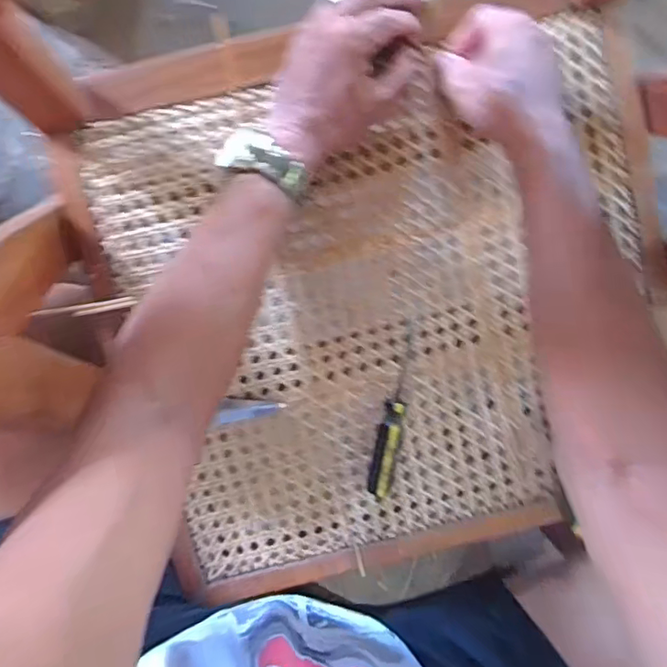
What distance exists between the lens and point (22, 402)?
0.346m

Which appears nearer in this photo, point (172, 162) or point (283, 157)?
point (283, 157)

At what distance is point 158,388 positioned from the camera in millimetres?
337

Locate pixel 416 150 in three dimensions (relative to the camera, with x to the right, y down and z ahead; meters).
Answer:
(0.072, -0.158, 0.481)

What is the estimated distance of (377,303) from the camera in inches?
19.47

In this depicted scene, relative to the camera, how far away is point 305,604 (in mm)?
475

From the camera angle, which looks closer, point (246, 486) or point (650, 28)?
point (246, 486)

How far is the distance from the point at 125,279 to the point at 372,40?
27.8 centimetres

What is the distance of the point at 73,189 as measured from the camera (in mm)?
459

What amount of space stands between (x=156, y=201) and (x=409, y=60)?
0.242 m

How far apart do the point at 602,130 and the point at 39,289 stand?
47.9 centimetres

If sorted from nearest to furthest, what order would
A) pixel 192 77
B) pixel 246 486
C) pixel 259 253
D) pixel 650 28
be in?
pixel 259 253 < pixel 192 77 < pixel 246 486 < pixel 650 28

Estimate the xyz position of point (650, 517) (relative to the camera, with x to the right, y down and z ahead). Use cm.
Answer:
(17.9, 10.4, 31.6)

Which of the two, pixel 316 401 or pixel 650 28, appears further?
pixel 650 28

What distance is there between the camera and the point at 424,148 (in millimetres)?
482

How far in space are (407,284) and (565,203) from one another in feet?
0.542

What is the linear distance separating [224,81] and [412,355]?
281mm

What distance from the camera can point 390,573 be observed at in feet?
3.314

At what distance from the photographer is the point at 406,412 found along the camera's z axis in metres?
0.508

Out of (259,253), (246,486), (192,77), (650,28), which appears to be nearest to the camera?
(259,253)

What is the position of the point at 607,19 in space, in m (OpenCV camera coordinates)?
(0.233, -0.266, 0.473)

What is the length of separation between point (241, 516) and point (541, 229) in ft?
1.172

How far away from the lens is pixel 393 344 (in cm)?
49.9
